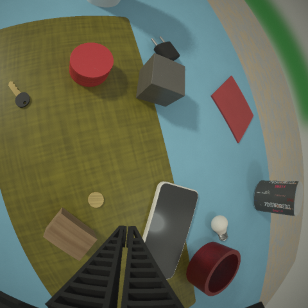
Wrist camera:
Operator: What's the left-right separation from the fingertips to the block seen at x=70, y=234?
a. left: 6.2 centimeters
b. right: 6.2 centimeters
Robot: a
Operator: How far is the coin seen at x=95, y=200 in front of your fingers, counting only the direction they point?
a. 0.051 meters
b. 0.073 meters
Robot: b
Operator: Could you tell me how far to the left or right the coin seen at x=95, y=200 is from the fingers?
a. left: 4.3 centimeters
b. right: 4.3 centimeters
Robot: a
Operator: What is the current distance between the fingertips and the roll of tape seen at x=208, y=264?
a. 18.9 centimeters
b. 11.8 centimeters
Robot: a
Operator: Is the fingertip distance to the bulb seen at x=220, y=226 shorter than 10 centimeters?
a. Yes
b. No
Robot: b
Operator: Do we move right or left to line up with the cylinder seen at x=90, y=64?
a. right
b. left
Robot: b
